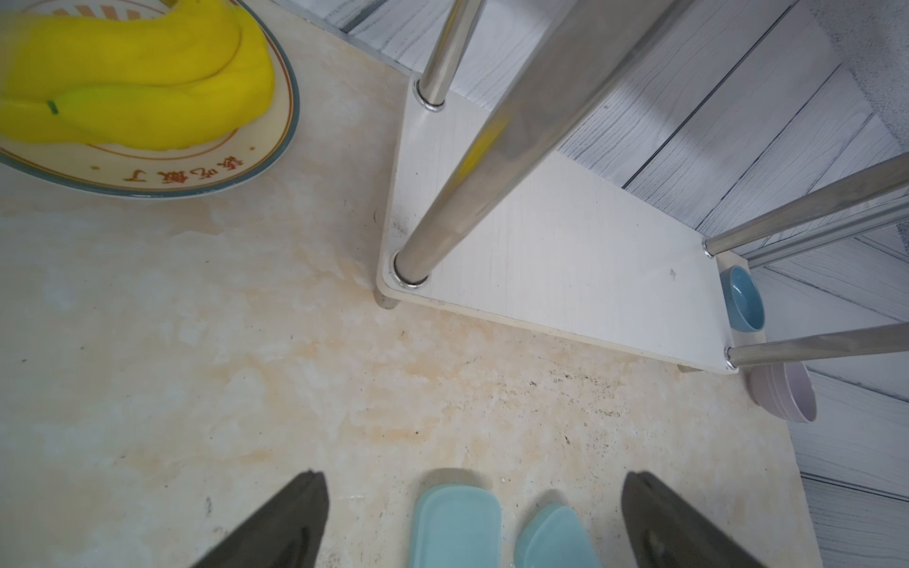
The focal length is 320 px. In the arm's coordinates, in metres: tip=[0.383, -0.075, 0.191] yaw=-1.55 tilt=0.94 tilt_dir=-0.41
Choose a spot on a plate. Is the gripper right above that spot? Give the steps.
Plate: pixel (105, 168)
Going straight down, the gripper lands at: (348, 448)
Gap right in the image ≈ -0.170 m
Gap up in the image ≈ 0.158 m
Image right, in the arm's axes = (cos(yaw), sin(yaw)) = (cos(-1.55), sin(-1.55)) = (0.021, -1.000)
Image up, in the arm's axes = (-sin(yaw), cos(yaw)) = (1.000, 0.021)
Move = gap right × image right + gap up × image up = -0.170 × (0.021, -1.000) + 0.158 × (1.000, 0.021) = (0.154, 0.173) m
New position = tip + move = (0.383, -0.075) + (0.154, 0.173) = (0.537, 0.098) m
Distance to move = √(0.154² + 0.173²) = 0.232 m
Lined up (within 0.02 m)? 0.232 ≥ 0.02, so no
